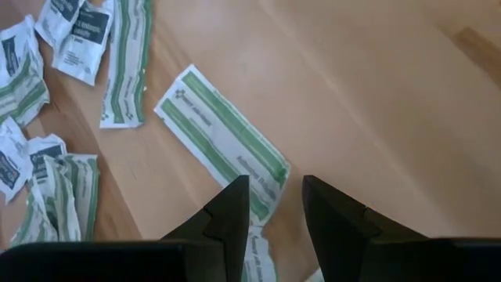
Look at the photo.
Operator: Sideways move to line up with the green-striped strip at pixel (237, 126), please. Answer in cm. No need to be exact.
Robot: Something like 2 centimeters left.
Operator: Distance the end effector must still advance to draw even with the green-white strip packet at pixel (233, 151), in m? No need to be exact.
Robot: 0.02 meters or so.
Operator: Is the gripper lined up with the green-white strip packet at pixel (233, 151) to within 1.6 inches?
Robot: Yes
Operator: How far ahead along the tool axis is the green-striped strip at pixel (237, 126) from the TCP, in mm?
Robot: 25 millimeters in the pointing direction.
